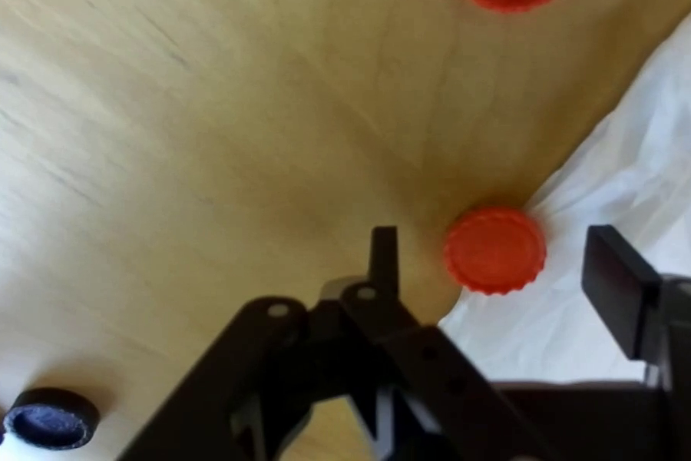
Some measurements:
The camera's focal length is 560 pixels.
**Question:** Wider than 0.02 meters? I mean the red disc. Answer in JSON.
**Answer:** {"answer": true}

**Question:** I want to know how far the red disc is from the camera. (in metres) Answer in JSON.
**Answer:** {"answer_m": 0.179}

